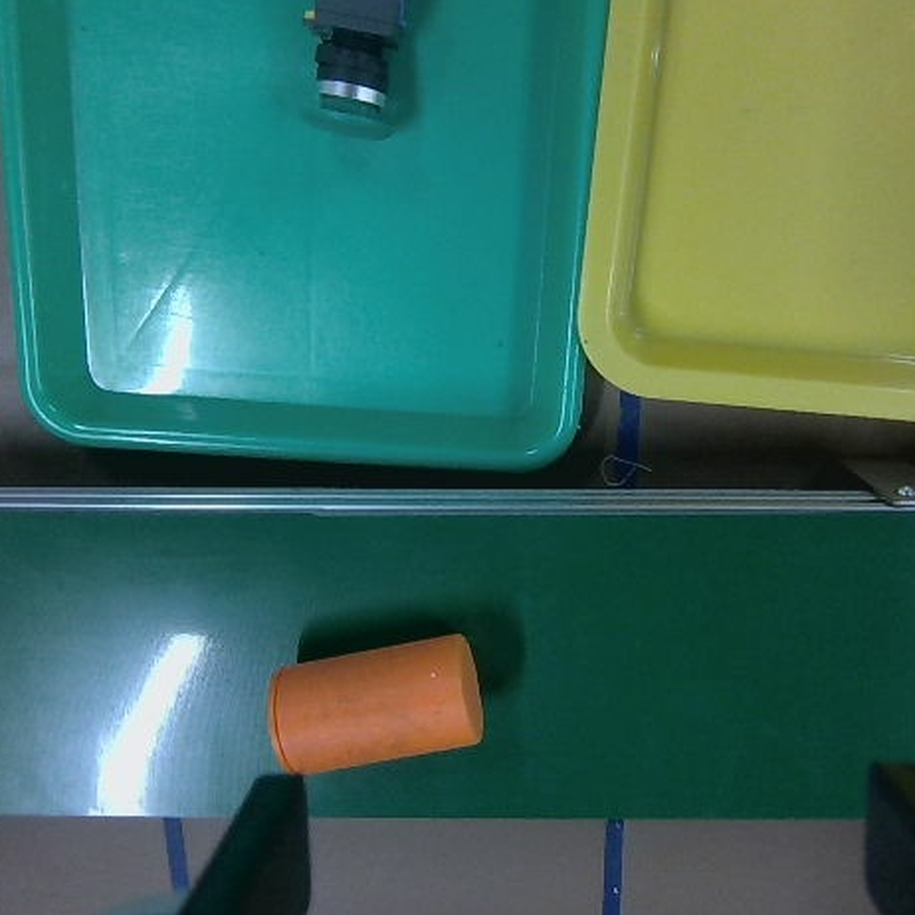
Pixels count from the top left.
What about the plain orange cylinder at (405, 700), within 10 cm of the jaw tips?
No

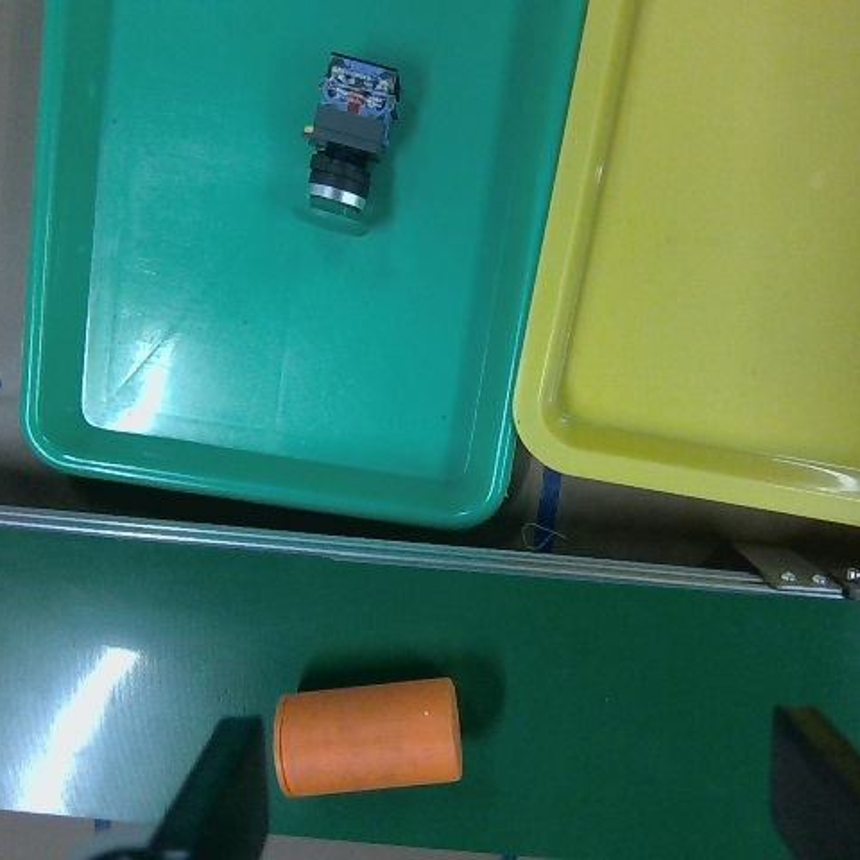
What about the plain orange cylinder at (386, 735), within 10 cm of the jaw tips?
No

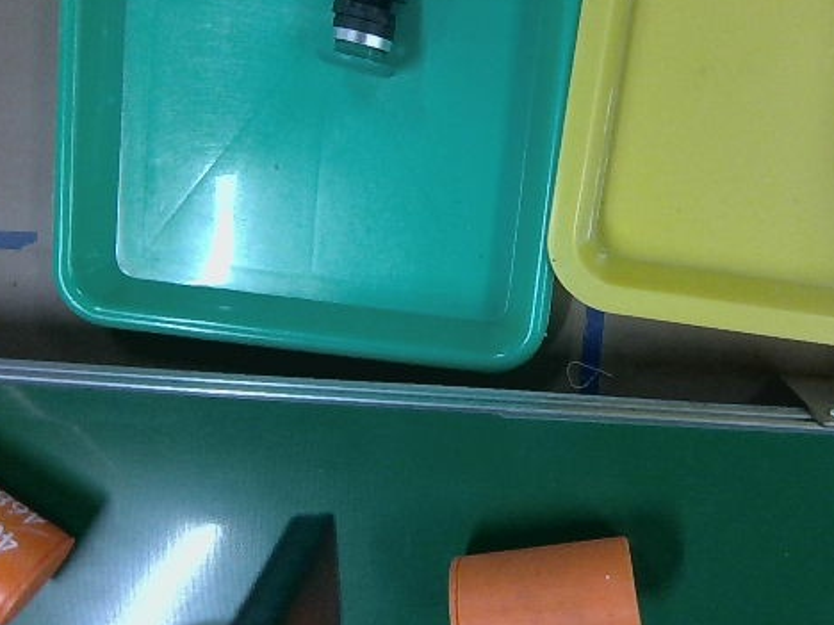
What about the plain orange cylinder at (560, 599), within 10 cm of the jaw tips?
No

